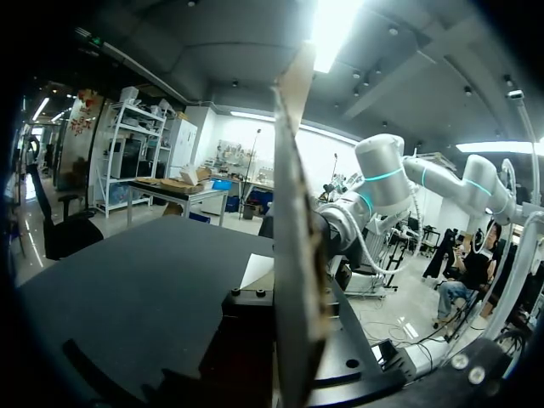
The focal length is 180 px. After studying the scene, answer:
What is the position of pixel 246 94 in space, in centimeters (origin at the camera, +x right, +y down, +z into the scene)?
(-88.5, -303.1, 391.8)

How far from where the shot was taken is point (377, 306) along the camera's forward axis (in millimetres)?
1465

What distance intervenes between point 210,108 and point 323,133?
10.399 feet

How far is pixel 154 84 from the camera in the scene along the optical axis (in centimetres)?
239.6

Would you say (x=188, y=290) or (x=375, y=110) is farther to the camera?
(x=375, y=110)

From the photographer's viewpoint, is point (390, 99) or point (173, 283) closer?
point (173, 283)

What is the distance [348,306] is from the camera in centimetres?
36.9

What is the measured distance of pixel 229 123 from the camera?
4.462 m

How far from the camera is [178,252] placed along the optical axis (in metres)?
0.435

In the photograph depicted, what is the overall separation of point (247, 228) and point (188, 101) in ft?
11.669

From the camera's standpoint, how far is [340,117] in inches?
159.48

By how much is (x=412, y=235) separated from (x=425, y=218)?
11.009ft

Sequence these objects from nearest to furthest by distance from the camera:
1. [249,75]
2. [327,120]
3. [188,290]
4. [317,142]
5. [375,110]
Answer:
1. [188,290]
2. [249,75]
3. [375,110]
4. [327,120]
5. [317,142]

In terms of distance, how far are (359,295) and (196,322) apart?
1.745 m

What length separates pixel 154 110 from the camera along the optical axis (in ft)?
6.988

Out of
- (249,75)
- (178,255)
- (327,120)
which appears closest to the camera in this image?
(178,255)

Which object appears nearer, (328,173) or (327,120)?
(327,120)

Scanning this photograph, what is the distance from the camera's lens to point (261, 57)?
2.404 metres

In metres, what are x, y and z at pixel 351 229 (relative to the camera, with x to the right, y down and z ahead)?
(0.146, 0.040, 0.343)

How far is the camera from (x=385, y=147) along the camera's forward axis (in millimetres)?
321

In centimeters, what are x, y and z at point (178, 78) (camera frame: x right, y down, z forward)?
(-215.5, -279.3, 254.1)

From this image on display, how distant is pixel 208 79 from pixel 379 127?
4839mm

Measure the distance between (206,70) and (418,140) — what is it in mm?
6086
